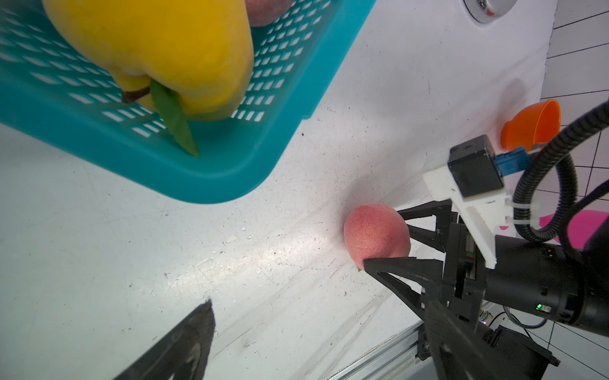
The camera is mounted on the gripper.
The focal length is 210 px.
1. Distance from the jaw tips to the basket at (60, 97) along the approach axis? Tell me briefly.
Still 20 mm.
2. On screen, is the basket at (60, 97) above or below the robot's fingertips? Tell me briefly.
In the image, the basket at (60, 97) is above the robot's fingertips.
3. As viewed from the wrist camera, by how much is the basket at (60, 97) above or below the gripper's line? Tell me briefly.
Should be 82 mm up.
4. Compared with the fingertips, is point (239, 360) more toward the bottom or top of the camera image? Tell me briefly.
Point (239, 360) is nearer the bottom of the camera image than the fingertips.
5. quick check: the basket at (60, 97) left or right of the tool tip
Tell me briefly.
For the basket at (60, 97), it's left.
